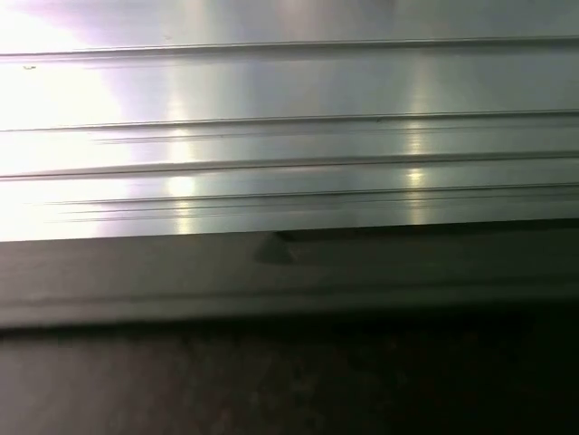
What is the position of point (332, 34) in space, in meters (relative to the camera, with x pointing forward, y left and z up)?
(0.190, -0.024, 0.101)

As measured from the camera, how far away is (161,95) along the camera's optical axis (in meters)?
0.191

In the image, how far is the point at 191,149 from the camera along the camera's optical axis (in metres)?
0.201

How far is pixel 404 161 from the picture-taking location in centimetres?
21.3

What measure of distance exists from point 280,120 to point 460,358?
5.77 inches

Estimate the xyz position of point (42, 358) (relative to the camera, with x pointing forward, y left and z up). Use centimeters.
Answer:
(16.6, 11.5, -6.3)

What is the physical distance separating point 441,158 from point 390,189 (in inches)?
1.37

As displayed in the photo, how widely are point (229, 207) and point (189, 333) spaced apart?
3.33 inches

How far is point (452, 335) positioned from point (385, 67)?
140 millimetres

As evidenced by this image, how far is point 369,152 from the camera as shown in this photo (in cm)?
20.8

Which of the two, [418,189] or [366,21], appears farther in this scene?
[418,189]

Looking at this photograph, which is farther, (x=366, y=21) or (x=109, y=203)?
(x=109, y=203)

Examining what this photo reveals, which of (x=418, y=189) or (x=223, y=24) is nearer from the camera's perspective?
(x=223, y=24)

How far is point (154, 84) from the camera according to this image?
0.626 feet

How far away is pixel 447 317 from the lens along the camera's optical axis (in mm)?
171

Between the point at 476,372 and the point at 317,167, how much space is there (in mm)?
131

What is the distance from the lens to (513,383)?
152mm

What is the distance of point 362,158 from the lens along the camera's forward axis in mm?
211

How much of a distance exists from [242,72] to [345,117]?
60 millimetres

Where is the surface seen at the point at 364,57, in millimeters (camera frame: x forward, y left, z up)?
(191, -41, 89)

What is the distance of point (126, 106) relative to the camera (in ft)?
0.627
